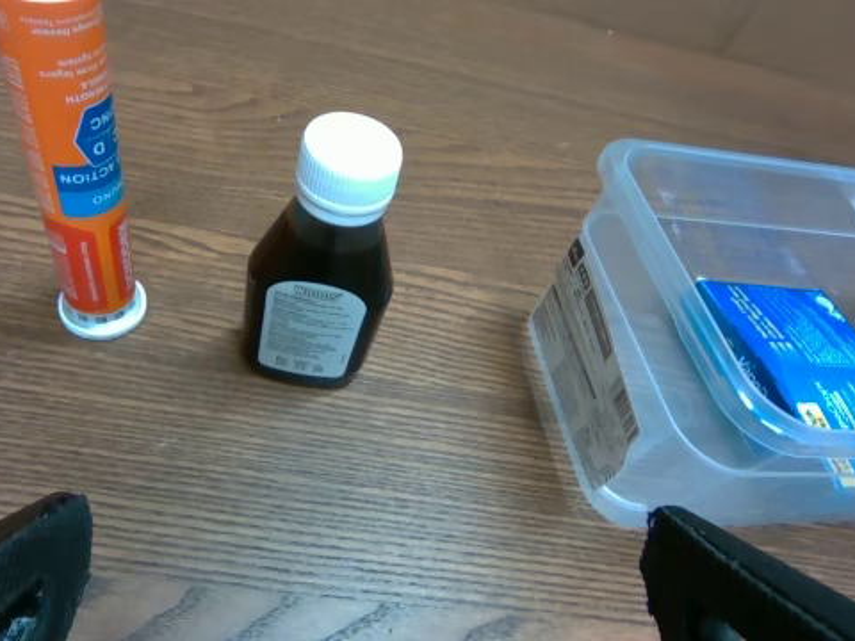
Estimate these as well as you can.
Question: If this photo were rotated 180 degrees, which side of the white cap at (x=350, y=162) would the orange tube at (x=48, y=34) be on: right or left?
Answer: Right

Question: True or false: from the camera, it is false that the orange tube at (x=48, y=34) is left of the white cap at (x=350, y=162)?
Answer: False

